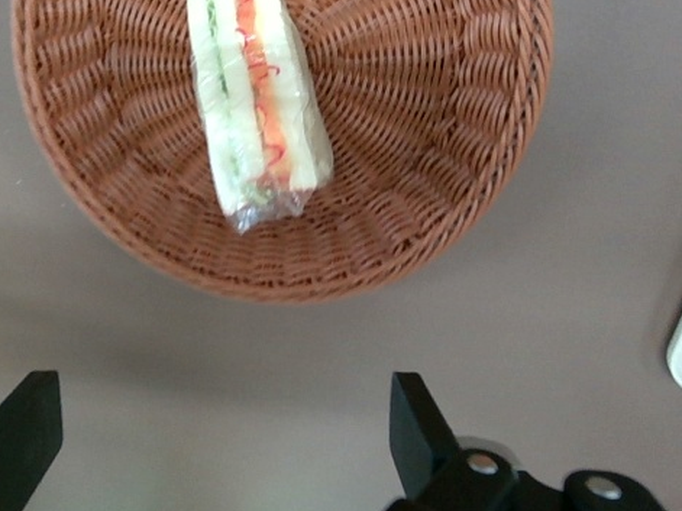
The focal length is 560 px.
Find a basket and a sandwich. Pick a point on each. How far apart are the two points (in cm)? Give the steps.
Basket: at (442, 133), depth: about 34.4 cm
Sandwich: at (254, 84), depth: about 26.6 cm
Difference in the image plane: about 11.4 cm
Depth difference = 34.4 - 26.6 = 7.8 cm
Straight-line distance = sqrt(difference in the image plane^2 + depth difference^2) = sqrt(11.4^2 + 7.8^2) = 13.8 cm
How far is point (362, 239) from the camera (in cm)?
36.1
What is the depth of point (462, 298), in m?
0.406
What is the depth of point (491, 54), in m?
0.308
